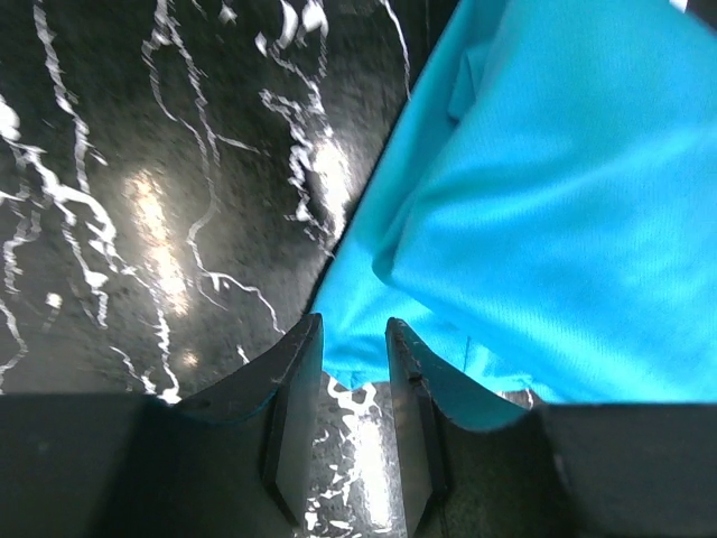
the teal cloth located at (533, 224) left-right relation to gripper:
Right.
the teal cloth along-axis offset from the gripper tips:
0.045m.
